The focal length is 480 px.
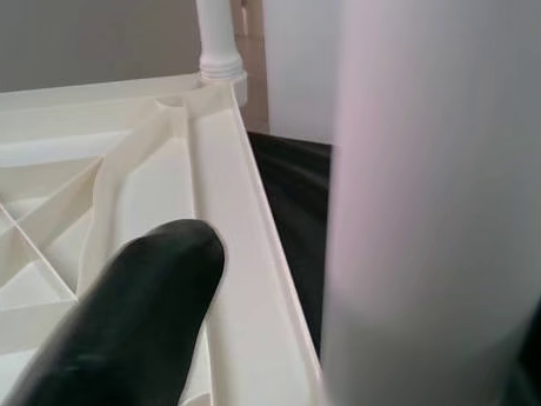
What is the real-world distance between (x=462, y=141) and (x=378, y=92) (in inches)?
0.49

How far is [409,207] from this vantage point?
63 mm

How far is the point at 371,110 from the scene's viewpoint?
62mm

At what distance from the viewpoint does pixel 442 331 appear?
6.7cm

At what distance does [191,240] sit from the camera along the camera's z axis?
0.292 feet

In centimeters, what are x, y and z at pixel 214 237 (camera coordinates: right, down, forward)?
(-1.1, 0.7, 9.9)

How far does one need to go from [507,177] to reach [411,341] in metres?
0.028

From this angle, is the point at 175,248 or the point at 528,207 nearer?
the point at 528,207

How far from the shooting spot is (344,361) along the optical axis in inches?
3.09

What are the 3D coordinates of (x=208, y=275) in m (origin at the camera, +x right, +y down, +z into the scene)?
(-0.011, 0.013, 0.089)

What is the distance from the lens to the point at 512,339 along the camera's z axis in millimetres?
70

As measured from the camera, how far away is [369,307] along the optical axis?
0.229 ft

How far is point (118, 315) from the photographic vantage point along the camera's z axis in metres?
0.070

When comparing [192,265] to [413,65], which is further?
[192,265]

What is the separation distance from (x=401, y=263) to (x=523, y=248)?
0.055ft

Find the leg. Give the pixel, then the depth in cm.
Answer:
[458,180], 5.9 cm
